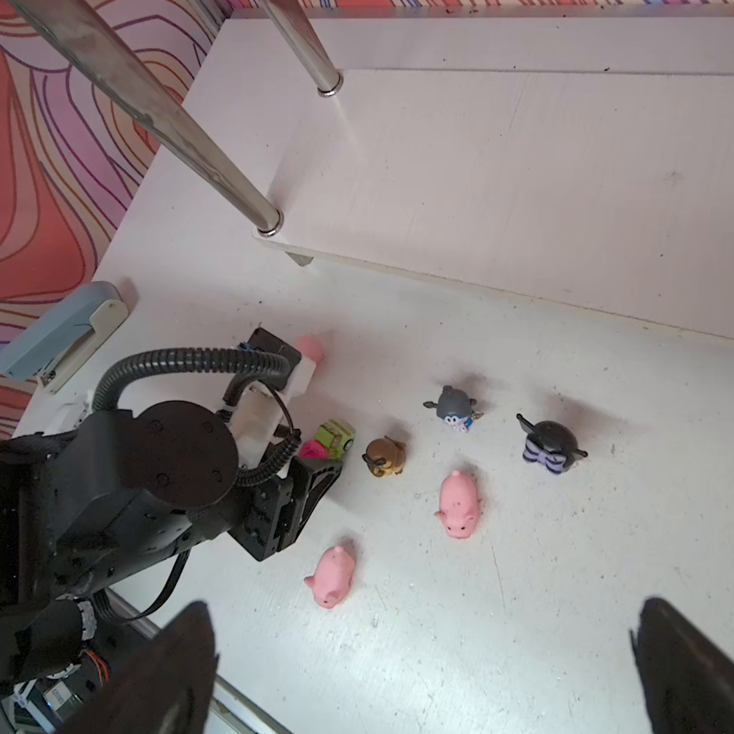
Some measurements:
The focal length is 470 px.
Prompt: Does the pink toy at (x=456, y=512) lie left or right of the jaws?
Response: right

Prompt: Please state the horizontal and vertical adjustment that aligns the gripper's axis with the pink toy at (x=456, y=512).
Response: 3 centimeters right / 18 centimeters down

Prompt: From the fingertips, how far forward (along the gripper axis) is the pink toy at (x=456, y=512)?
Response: around 22 centimeters

